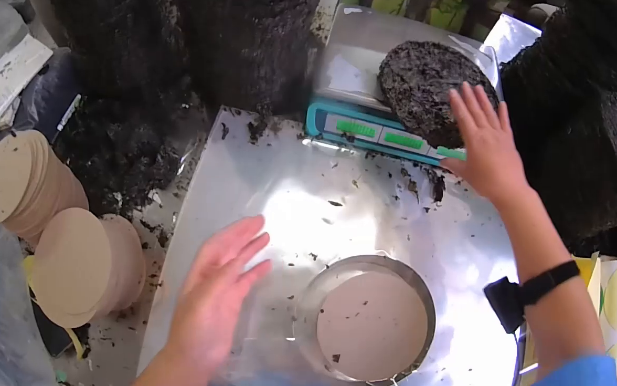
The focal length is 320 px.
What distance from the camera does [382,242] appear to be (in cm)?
46.9

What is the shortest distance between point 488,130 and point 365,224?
228mm

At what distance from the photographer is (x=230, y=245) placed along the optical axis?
305mm

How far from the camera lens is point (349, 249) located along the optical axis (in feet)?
1.494

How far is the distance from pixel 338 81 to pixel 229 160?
211 mm

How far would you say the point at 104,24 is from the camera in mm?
376

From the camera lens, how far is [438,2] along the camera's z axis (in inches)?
21.44

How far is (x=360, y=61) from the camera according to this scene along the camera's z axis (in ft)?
1.571

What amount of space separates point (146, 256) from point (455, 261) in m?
0.486

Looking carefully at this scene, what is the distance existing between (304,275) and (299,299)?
0.055m

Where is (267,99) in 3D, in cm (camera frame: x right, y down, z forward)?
(-7.0, -15.5, 52.2)

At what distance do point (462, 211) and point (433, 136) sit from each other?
0.537 feet

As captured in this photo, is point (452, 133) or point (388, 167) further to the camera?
point (388, 167)

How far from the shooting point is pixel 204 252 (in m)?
0.285

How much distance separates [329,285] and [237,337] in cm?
13.5

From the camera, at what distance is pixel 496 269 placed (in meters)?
0.460

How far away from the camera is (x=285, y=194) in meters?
0.496

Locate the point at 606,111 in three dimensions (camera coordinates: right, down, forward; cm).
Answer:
(42.5, -10.6, 30.2)

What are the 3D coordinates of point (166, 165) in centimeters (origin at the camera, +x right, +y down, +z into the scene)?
(-23.7, -4.1, 50.1)
